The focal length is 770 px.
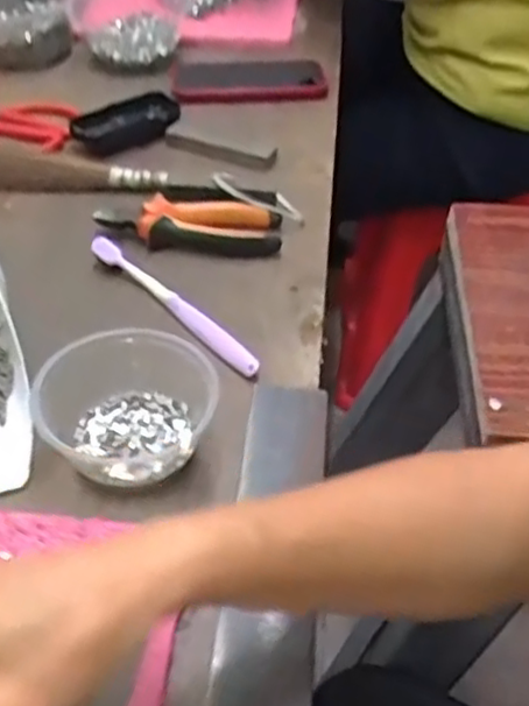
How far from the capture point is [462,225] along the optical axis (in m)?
0.736

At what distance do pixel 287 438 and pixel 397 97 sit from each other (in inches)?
33.19

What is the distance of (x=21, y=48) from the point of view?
0.865 meters

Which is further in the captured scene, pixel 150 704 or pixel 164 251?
pixel 164 251

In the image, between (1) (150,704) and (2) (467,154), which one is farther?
(2) (467,154)

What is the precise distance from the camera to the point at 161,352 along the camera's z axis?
1.559 feet

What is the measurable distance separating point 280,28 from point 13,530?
0.739 metres

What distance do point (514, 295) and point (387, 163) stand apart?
565mm

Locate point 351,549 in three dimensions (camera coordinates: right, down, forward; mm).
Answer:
(35, 81, 316)

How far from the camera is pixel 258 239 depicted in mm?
619

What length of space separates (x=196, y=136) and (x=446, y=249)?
26.6 centimetres

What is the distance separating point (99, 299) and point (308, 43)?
510 millimetres

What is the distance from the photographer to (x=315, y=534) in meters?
0.310

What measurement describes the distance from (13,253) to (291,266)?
0.229 m

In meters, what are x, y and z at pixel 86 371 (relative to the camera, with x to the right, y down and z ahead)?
(-0.109, 0.011, 0.467)

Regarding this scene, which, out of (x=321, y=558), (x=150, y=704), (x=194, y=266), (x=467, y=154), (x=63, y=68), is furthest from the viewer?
(x=467, y=154)

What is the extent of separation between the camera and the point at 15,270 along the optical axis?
611 millimetres

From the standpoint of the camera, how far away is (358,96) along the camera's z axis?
1.160m

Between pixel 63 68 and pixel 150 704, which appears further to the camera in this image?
pixel 63 68

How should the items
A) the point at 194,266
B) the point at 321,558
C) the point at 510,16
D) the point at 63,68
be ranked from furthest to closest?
the point at 510,16, the point at 63,68, the point at 194,266, the point at 321,558

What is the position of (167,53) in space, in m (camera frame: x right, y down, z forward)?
(-0.114, -0.349, 0.906)

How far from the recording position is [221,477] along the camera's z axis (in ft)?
1.528

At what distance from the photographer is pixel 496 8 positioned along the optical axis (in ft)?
3.445
